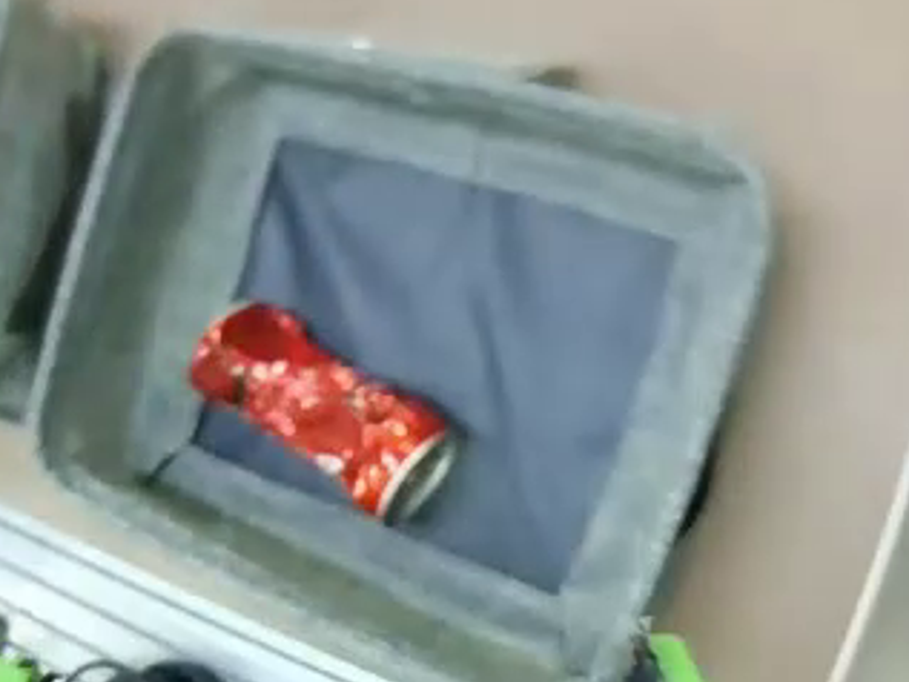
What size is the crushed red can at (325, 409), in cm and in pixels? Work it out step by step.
Real span ≈ 12.4 cm
Opposite edges: (207, 330), (438, 485)
Apparent span = √((438 - 207)² + (485 - 330)²) = 278 px
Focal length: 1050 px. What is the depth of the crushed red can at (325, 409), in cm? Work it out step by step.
Distance from the camera = focal length · real span / apparent span = 1050 · 12.4 / 278 = 46.8 cm
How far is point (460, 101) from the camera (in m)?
0.40
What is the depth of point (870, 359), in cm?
38.4
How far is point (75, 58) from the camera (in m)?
0.53
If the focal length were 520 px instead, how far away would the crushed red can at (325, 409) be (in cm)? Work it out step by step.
Distance from the camera = focal length · real span / apparent span = 520 · 12.4 / 278 = 23.2 cm
